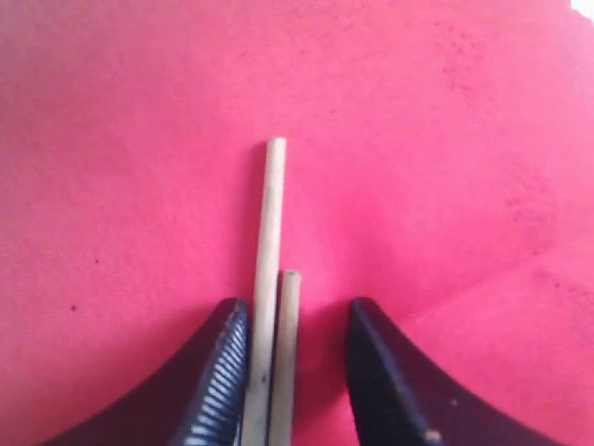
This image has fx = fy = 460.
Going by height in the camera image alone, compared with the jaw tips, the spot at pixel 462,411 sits lower.
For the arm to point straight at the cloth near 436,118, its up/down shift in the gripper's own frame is 0.05 m up.
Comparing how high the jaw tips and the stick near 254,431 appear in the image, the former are higher.
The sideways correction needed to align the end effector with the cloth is 0.03 m right.
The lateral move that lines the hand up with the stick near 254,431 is 0.01 m left.
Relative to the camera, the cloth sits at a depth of 0.12 m.
